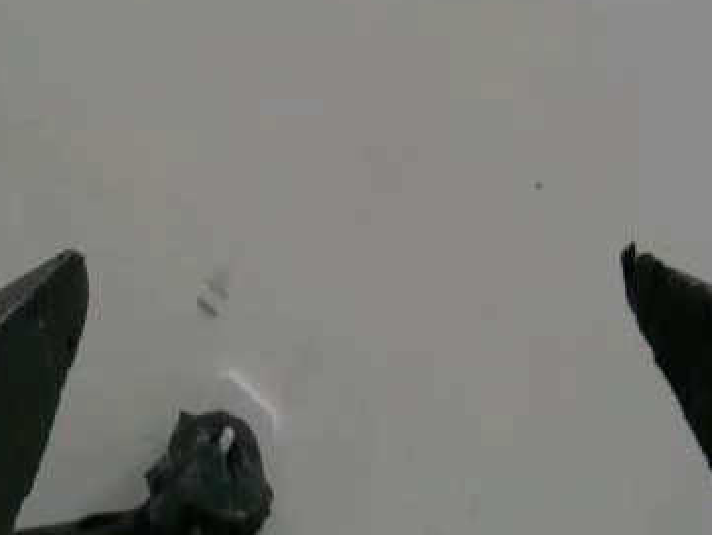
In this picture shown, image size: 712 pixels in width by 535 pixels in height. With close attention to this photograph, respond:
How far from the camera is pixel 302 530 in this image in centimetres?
43.1

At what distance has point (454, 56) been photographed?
1.684ft

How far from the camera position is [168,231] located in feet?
1.48

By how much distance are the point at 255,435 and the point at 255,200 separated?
0.13m

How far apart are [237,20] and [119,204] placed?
141 mm

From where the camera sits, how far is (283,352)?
0.45 meters

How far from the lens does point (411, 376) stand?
18.22 inches

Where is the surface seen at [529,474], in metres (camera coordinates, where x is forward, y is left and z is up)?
(0.465, -0.119, -0.109)

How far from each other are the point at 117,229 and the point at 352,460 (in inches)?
8.14

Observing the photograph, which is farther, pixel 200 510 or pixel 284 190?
pixel 284 190

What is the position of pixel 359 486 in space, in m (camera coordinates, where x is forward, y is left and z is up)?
(0.443, -0.001, -0.112)

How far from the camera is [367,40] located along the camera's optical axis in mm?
504

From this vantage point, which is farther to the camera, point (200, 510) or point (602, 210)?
point (602, 210)

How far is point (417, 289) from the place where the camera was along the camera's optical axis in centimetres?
47.5

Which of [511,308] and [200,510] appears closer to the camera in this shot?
[200,510]

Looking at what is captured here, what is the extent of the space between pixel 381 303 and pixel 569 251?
14.7 cm

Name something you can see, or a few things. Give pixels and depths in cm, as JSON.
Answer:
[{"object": "wall", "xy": [352, 22], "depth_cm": 50.4}]

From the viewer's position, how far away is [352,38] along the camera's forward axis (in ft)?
1.65
